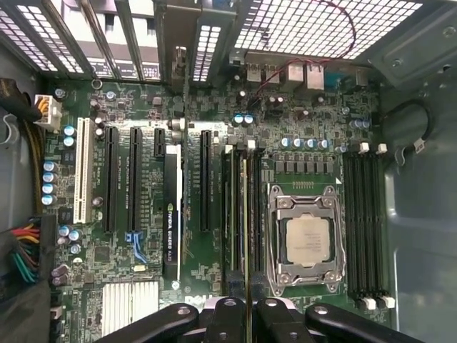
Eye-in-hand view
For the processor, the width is 4.4 cm.
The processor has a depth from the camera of 26.3 cm.
